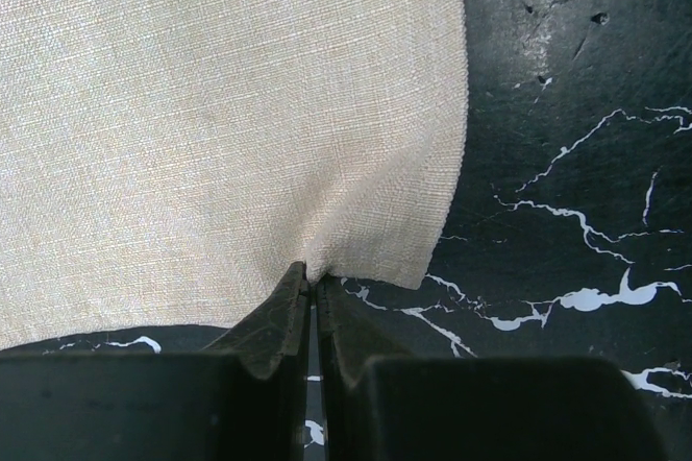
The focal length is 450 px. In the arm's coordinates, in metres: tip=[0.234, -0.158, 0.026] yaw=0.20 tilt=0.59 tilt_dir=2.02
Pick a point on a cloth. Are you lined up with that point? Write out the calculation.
Cloth: pixel (168, 143)
Spot straight below the gripper: (319, 259)
Error right in the picture ≈ -0.053 m
Error up in the picture ≈ 0.040 m
Picture right, in the arm's axes = (cos(yaw), sin(yaw)) = (cos(0.20), sin(0.20)) = (0.980, 0.199)
Picture up, in the arm's axes = (-sin(yaw), cos(yaw)) = (-0.199, 0.980)
Move = error right × picture right + error up × picture up = -0.053 × (0.980, 0.199) + 0.040 × (-0.199, 0.980) = (-0.060, 0.029) m
Target = tip + move = (0.234, -0.158) + (-0.060, 0.029) = (0.174, -0.129) m
Length of the move = √((-0.060)² + 0.029²) = 0.067 m
Lined up (within 0.02 m)? 0.067 ≥ 0.02, so no
